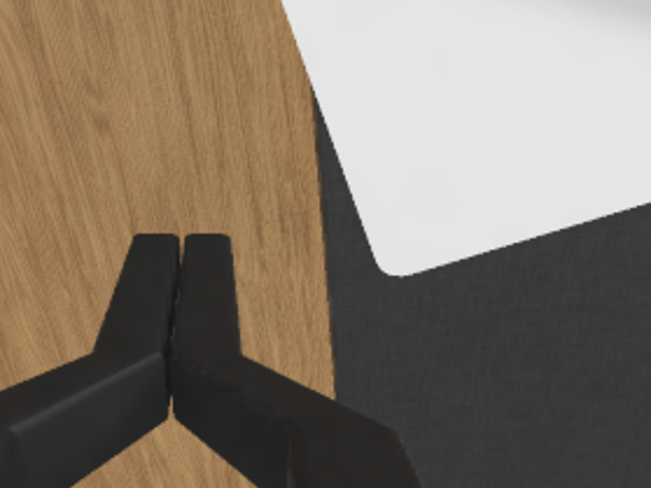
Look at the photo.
<question>In three-dimensional space, how far apart are point column 129, row 180 and point column 509, row 325 (m)?</question>
<answer>That's roughly 1.027 m.</answer>
<question>If you measured from the camera, would point column 491, row 412 or point column 129, row 180 be closer?</question>
<answer>I'd say point column 491, row 412.</answer>
<question>distance point column 290, row 194 and point column 491, row 412
Report lengths in m.</question>
<answer>About 0.938 m, straight-line.</answer>
<question>Report the point-to-point distance between point column 446, row 276 and point column 215, row 75. Report lengths in m.</question>
<answer>Around 0.902 m.</answer>
